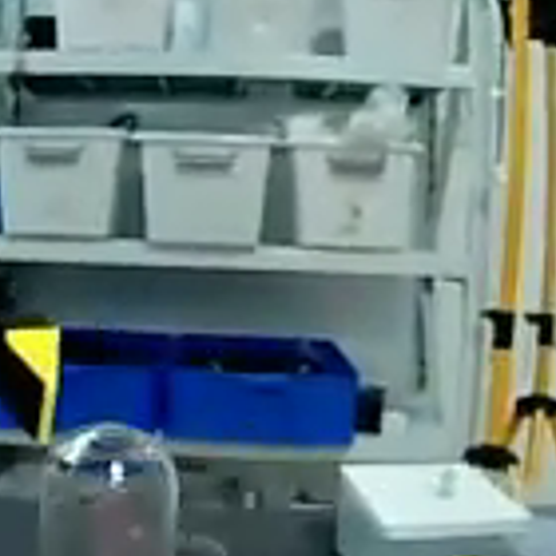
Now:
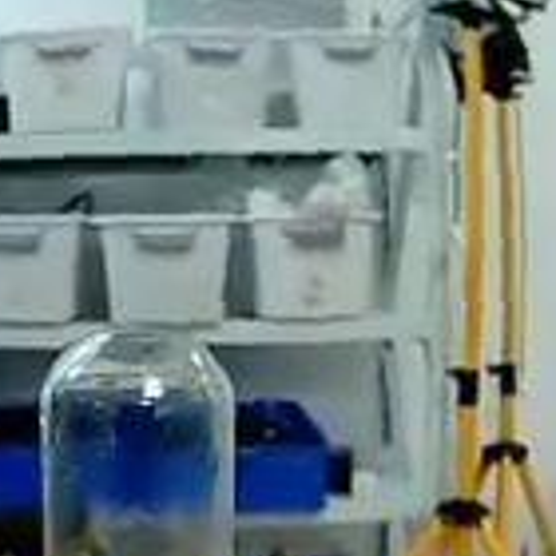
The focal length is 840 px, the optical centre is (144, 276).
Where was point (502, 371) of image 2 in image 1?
[540, 321]
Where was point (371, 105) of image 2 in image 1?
[419, 39]
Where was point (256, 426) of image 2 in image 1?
[290, 360]
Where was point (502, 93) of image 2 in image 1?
[551, 38]
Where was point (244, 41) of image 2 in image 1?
out of view
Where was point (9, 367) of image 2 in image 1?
[46, 279]
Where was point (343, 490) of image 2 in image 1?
[372, 429]
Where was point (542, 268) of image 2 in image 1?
out of view
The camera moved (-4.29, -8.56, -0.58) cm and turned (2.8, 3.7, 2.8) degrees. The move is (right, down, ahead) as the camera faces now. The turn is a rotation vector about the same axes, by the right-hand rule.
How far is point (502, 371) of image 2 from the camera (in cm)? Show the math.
Same point in image 1: (540, 321)
Lens distortion: too large to triangulate
Depth by eye ≈ 188.8 cm
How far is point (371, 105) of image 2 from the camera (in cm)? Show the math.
Same point in image 1: (419, 39)
Lens distortion: too large to triangulate
Depth by eye ≈ 182.5 cm
